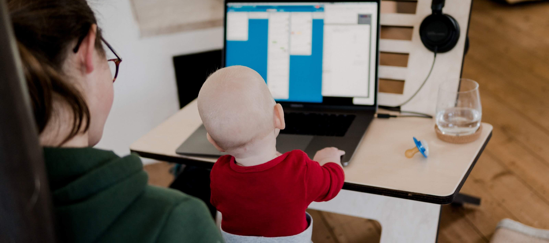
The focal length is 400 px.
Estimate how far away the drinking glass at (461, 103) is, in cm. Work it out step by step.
Endpoints: (458, 78), (458, 135)
Actual size ≈ 14.3 cm
Size in the image = 135 − 78 = 57 px
Distance = focal length × actual size ÷ size in the image = 400 × 14.3 ÷ 57 = 100.4 cm
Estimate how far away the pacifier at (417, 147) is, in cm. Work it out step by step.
Endpoints: (404, 152), (429, 152)
Actual size ≈ 5.6 cm
Size in the image = 429 − 404 = 25 px
Distance = focal length × actual size ÷ size in the image = 400 × 5.6 ÷ 25 = 89.6 cm
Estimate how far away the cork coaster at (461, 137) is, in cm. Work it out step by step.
Endpoints: (435, 132), (481, 132)
Actual size ≈ 11.3 cm
Size in the image = 481 − 435 = 46 px
Distance = focal length × actual size ÷ size in the image = 400 × 11.3 ÷ 46 = 98.3 cm
